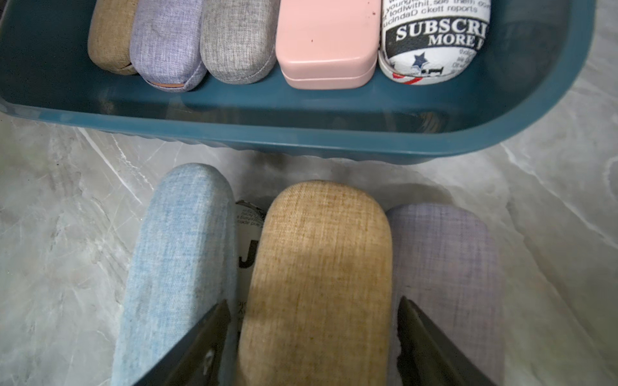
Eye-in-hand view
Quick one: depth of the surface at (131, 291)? approximately 3.9 in
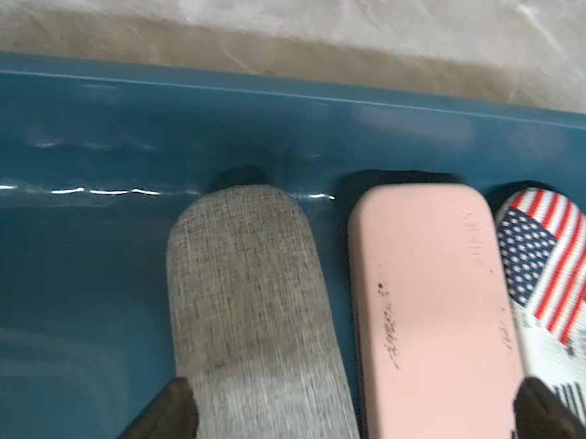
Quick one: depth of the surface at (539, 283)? approximately 7.7 in
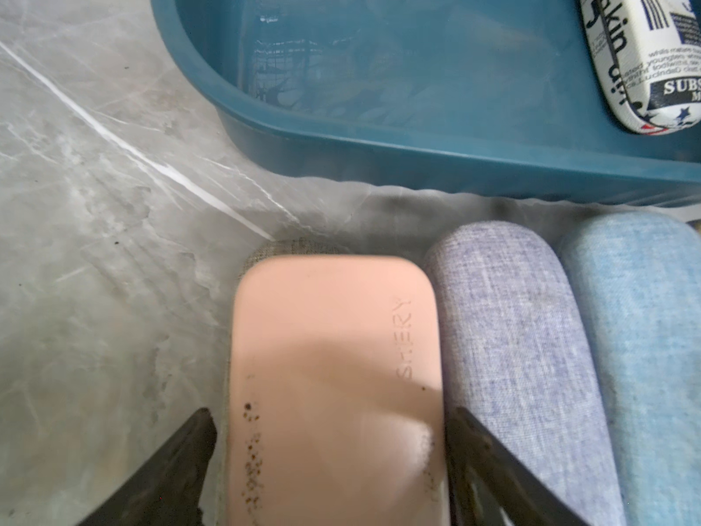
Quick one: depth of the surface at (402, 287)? approximately 3.6 in
